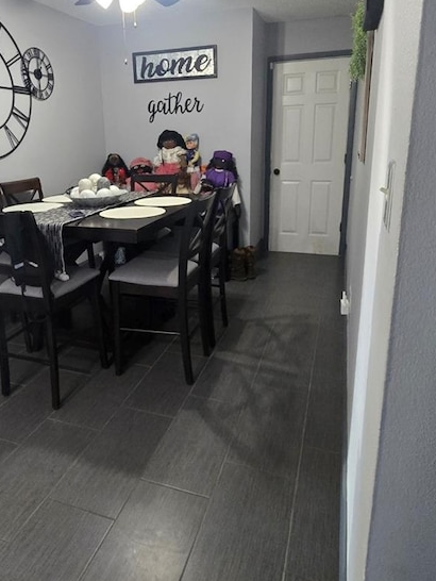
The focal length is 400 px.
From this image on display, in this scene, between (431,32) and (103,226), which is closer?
(431,32)

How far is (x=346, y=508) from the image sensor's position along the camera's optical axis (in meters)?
1.48

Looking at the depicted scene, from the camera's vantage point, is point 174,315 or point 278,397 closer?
point 278,397

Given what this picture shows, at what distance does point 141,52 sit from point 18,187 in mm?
1968

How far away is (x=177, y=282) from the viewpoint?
2.07 meters

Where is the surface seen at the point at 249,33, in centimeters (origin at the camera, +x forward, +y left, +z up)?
(331, -27, 227)

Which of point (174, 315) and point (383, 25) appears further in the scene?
point (174, 315)

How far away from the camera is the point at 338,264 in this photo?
161 inches

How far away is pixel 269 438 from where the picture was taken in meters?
1.86

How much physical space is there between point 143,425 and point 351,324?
3.61 ft

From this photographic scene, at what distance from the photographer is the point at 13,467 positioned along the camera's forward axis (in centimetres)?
166

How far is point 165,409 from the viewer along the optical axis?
200 cm

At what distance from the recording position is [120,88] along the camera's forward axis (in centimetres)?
382

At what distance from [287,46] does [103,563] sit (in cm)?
422

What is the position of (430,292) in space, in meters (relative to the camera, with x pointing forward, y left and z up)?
(0.54, -0.27, 0.00)

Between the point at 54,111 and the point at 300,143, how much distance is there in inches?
95.7

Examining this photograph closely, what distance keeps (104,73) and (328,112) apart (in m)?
2.31

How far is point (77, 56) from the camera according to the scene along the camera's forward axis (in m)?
3.42

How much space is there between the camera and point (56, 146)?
10.8ft

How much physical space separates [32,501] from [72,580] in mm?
352

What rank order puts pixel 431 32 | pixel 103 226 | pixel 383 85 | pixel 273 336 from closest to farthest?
pixel 431 32 < pixel 383 85 < pixel 103 226 < pixel 273 336

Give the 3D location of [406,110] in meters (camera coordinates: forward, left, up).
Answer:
(0.53, -0.25, 0.24)

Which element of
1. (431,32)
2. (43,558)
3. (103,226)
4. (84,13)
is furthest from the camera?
(84,13)
